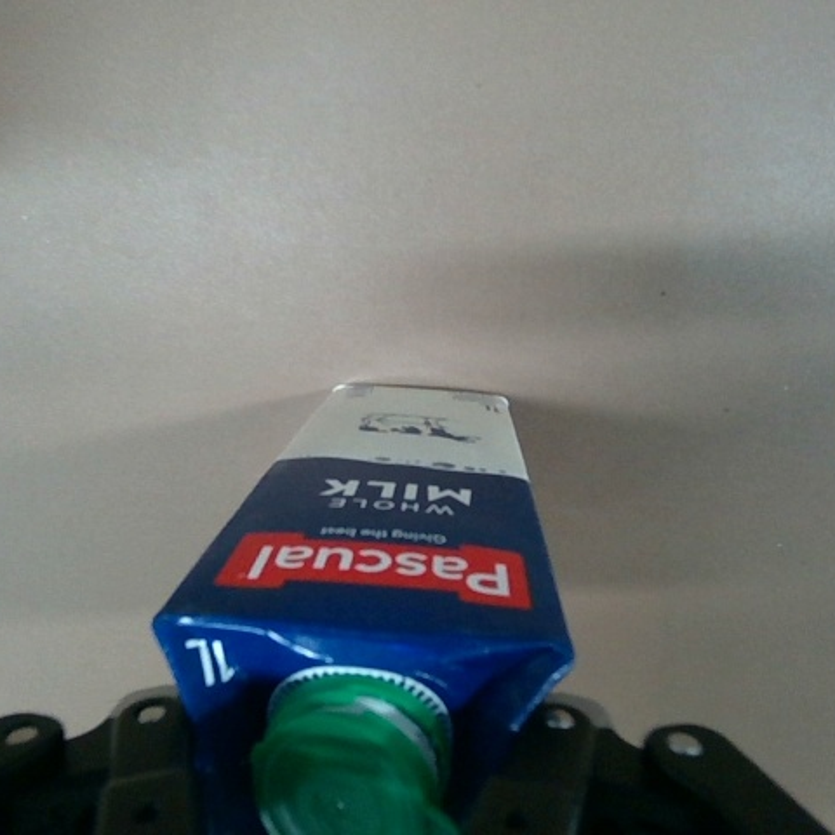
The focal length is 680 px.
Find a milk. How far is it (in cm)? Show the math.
Location: (374, 540)
Edge pixels: (167, 663), (548, 561)
Apparent span = √((548 - 167)² + (663 - 561)²) = 394 px
Physical span ≈ 7.4 cm
Distance from the camera = focal length × physical span / apparent span = 680 × 7.4 / 394 = 12.8 cm
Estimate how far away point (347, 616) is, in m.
0.109
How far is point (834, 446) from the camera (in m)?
0.295
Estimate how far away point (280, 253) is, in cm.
28.0
